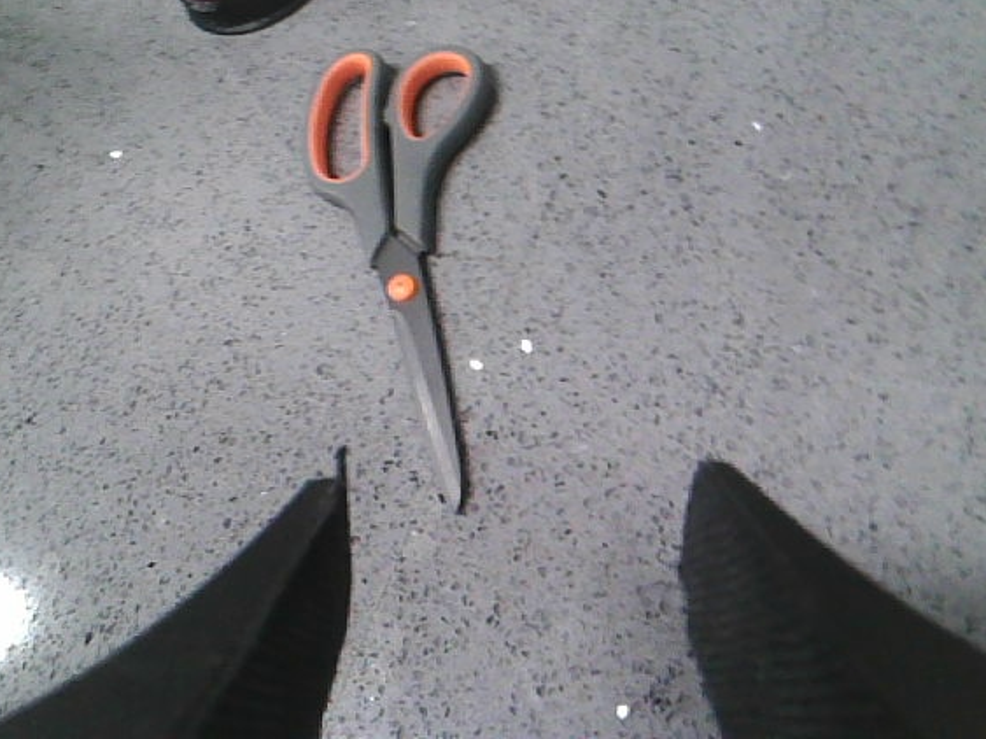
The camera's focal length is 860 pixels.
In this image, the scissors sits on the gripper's left.
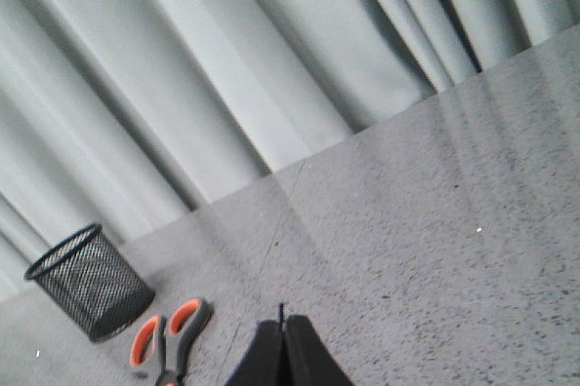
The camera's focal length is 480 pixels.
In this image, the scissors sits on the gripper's left.
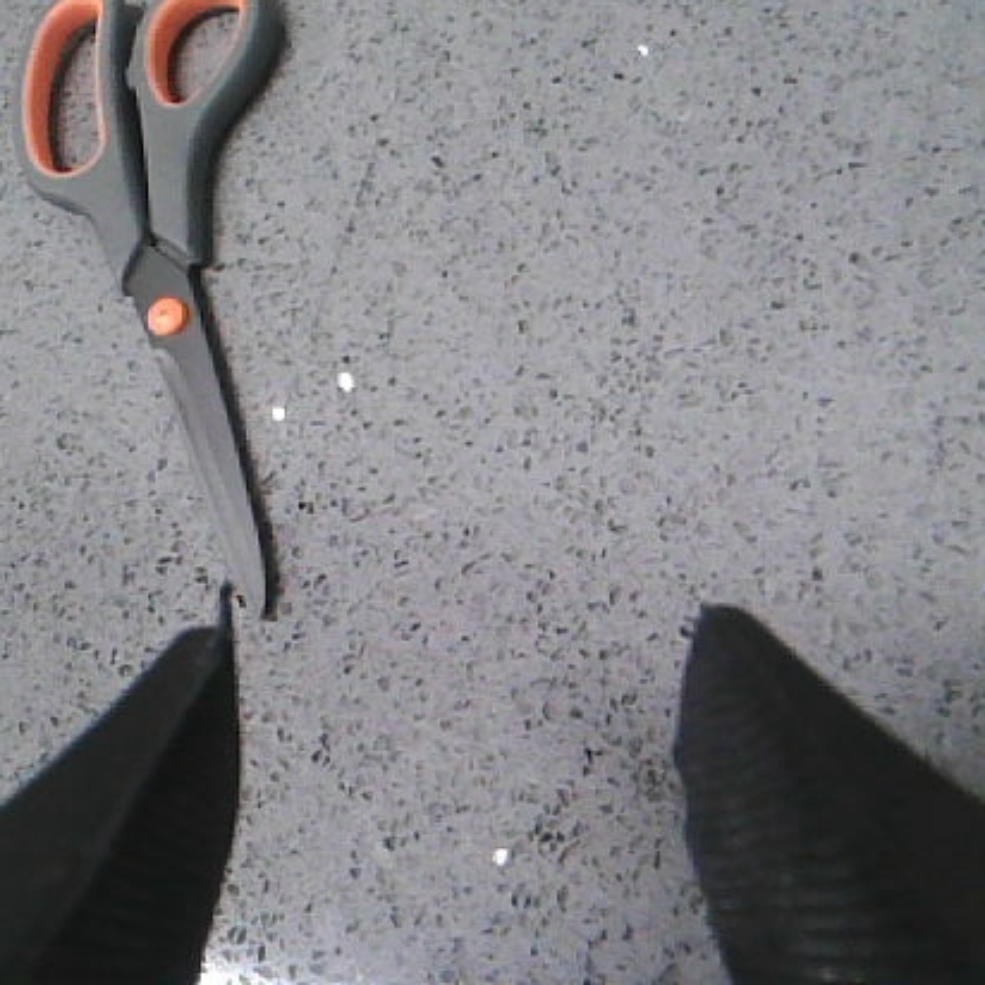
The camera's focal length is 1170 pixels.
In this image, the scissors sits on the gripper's left.
